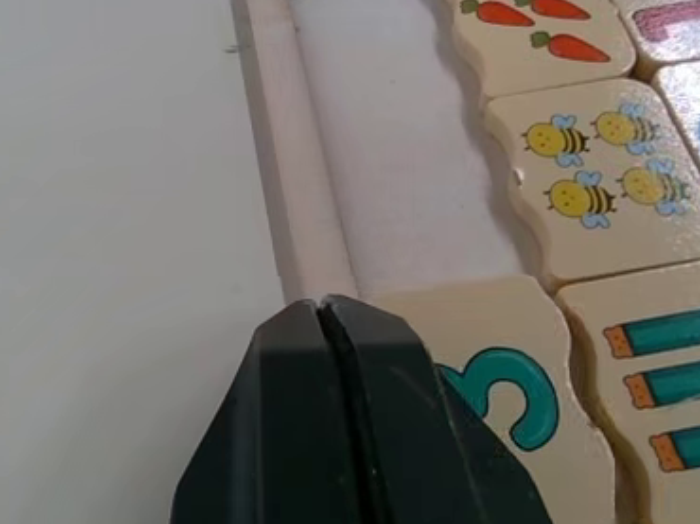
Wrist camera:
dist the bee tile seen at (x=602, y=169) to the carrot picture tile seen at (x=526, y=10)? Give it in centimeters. 3.8 centimeters
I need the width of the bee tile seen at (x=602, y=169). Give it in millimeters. 30 millimeters
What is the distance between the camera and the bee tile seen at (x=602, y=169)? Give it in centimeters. 11.8 centimeters
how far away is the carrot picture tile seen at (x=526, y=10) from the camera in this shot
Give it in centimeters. 13.8 centimeters
